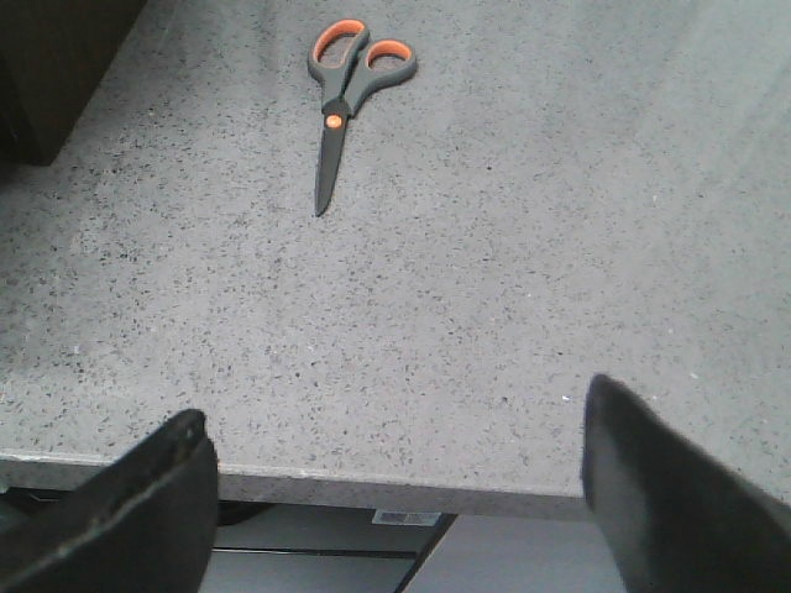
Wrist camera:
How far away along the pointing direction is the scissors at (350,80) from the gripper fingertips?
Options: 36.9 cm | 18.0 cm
36.9 cm
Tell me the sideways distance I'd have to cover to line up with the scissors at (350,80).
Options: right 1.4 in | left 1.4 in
left 1.4 in
